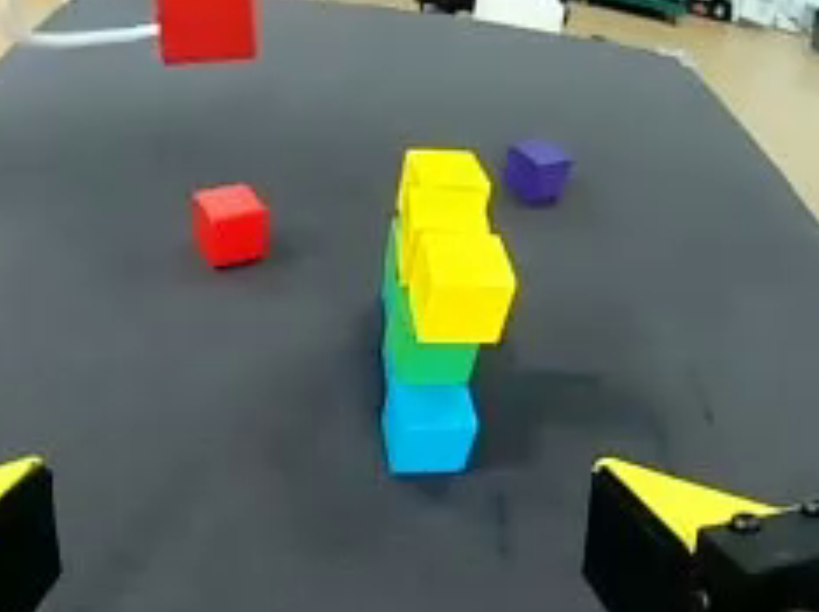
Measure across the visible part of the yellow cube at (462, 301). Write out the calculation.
Actual span ≈ 3.9 cm
Opposite edges: (462, 232), (462, 340)
Span in the image = 340 - 232 = 108 px
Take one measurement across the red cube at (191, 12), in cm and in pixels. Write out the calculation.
Actual span ≈ 3.1 cm
Opposite edges: (155, 12), (253, 12)
Span in the image = 253 - 155 = 98 px
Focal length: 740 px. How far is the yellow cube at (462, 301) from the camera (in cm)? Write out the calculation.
Depth = focal length · actual span / span in the image = 740 · 3.9 / 108 = 26.7 cm
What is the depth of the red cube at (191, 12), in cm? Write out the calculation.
Depth = focal length · actual span / span in the image = 740 · 3.1 / 98 = 23.4 cm
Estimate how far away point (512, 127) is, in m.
0.56
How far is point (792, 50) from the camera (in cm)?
371.6
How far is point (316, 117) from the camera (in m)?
0.54
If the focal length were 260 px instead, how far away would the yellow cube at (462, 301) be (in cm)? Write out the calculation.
Depth = focal length · actual span / span in the image = 260 · 3.9 / 108 = 9.4 cm
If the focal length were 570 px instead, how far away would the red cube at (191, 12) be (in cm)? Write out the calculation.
Depth = focal length · actual span / span in the image = 570 · 3.1 / 98 = 18.0 cm
